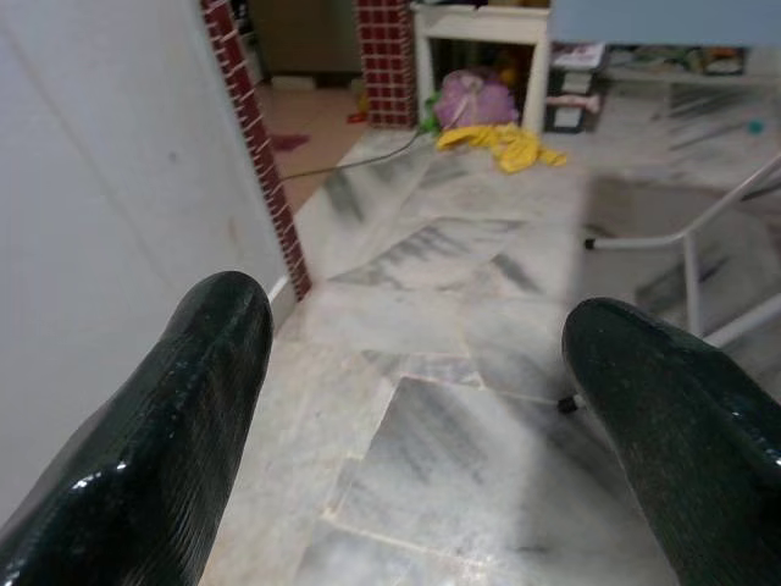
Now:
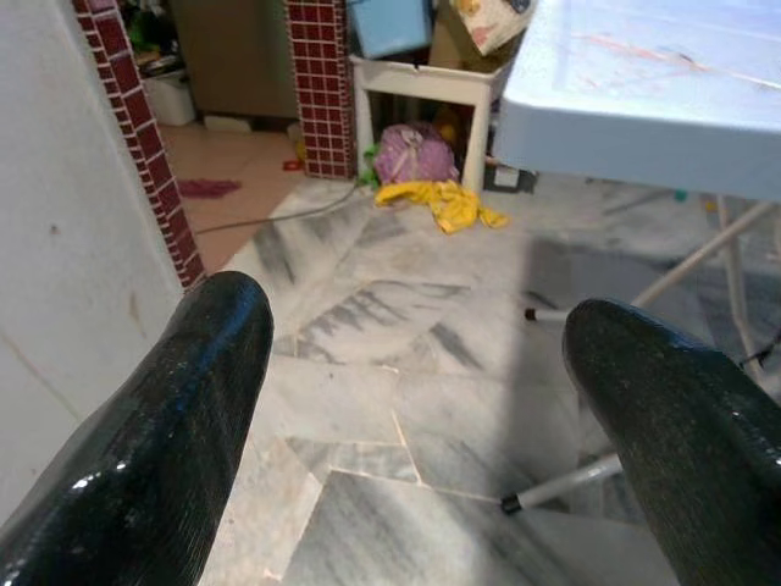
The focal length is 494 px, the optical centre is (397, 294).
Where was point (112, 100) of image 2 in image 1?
[214, 43]
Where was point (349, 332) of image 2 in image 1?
[415, 263]
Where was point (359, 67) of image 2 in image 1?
[419, 14]
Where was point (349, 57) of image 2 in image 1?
[409, 5]
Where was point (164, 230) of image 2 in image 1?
[255, 161]
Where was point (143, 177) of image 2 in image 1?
[238, 113]
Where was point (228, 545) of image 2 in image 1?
[317, 432]
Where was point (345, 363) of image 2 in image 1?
[413, 289]
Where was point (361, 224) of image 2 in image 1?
[424, 168]
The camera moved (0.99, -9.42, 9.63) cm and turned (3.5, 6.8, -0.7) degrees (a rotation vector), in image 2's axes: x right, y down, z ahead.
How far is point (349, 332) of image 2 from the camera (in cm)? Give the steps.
Same point in image 1: (415, 263)
Lens distortion: small
Corrected for the turn = (415, 263) rotated by (-3.5, -6.8, 0.7) degrees = (356, 293)
Disparity in y = 293 - 332 = -39 px
Pixels from centre = 293 - 294 = -1 px
Depth = (focal length * move down - pixels from centre * move ahead) / disparity = (494 * (-9.42) - (-1) * 9.63) / (-39) = (-4653.48 - (-9.63)) / (-39) = -4643.85 / (-39) = 119.1 cm
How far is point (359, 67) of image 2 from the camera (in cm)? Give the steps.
Same point in image 1: (419, 14)
Lens distortion: small
Corrected for the turn = (419, 14) rotated by (-3.5, -6.8, 0.7) degrees = (364, 52)
Disparity in y = 52 - 67 = -15 px
Pixels from centre = 52 - 294 = -242 px
Depth = (focal length * move down - pixels from centre * move ahead) / disparity = (494 * (-9.42) - (-242) * 9.63) / (-15) = (-4653.48 - (-2330.46)) / (-15) = -2323.02 / (-15) = 154.9 cm
